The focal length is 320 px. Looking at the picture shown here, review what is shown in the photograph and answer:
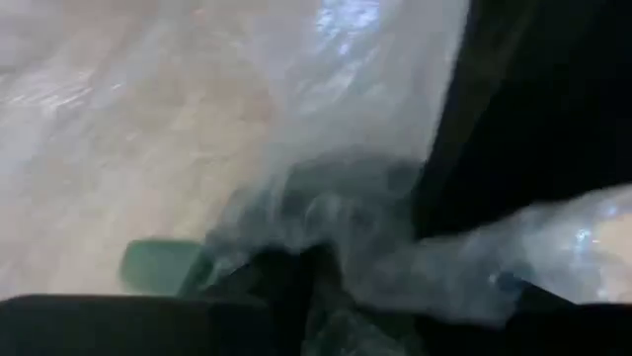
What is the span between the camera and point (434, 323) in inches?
3.08

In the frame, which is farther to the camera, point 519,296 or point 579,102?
point 519,296

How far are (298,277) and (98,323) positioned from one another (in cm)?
4.5

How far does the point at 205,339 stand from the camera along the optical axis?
37 mm

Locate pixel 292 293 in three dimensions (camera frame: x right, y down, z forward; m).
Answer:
(-0.006, 0.025, 0.072)

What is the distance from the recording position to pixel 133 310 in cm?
3.6

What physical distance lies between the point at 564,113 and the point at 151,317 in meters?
0.054

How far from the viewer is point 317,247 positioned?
91mm

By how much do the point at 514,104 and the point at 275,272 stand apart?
54 mm

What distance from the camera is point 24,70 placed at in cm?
14.1

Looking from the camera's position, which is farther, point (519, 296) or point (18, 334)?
point (519, 296)

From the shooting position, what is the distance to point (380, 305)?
0.085 meters

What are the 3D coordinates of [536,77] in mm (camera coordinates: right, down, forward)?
(25, -12, 37)

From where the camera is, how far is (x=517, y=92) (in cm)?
3.9

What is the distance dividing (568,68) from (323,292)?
0.073m

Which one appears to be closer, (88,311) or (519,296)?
(88,311)

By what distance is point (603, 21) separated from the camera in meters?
0.033

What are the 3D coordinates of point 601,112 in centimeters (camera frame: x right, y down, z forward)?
(3.3, -0.8, 3.6)

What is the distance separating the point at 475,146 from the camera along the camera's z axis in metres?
0.046

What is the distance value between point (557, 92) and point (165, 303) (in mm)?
51
